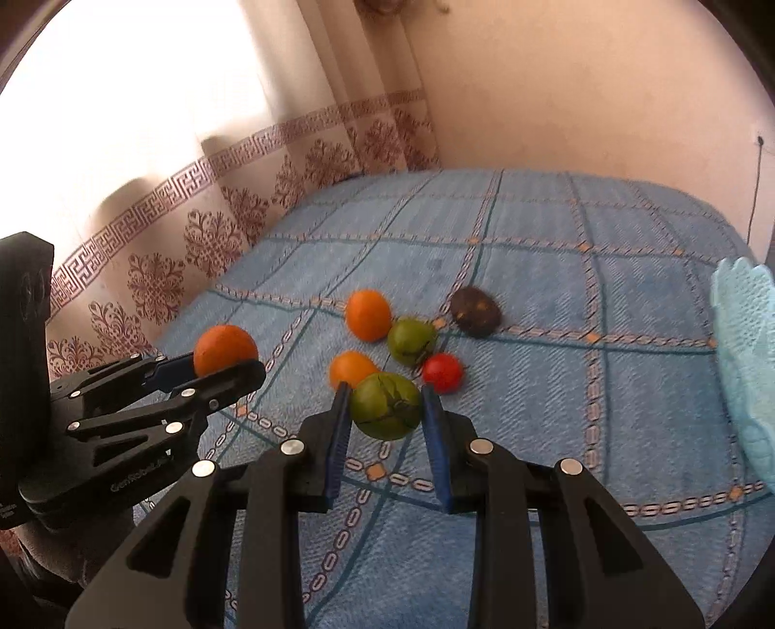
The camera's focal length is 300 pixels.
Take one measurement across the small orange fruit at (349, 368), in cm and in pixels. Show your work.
Real span ~ 3.2 cm
Endpoints: (329, 382), (367, 357)
Span in the image = sqrt((367 - 329)**2 + (382 - 357)**2) = 45 px
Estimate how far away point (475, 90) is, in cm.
82.9
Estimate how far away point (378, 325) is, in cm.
23.3
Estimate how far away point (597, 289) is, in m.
0.214
